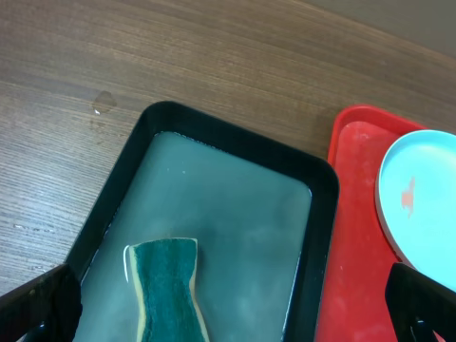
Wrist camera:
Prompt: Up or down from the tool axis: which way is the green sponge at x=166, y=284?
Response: Down.

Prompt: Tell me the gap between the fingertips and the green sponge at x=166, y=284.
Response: Roughly 5.9 in.

